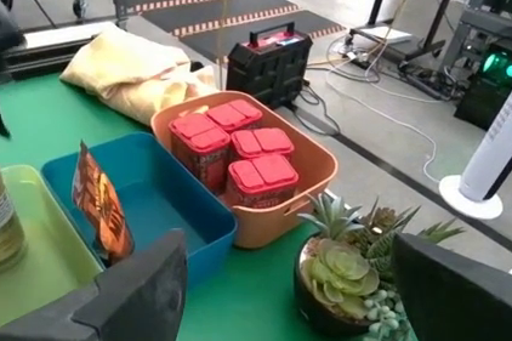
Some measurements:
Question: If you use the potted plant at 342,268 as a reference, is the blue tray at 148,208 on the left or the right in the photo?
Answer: Left

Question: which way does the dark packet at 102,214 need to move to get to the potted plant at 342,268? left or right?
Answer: Right

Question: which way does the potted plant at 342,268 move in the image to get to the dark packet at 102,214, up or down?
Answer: Up

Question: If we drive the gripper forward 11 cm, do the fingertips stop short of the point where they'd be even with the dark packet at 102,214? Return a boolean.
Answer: True

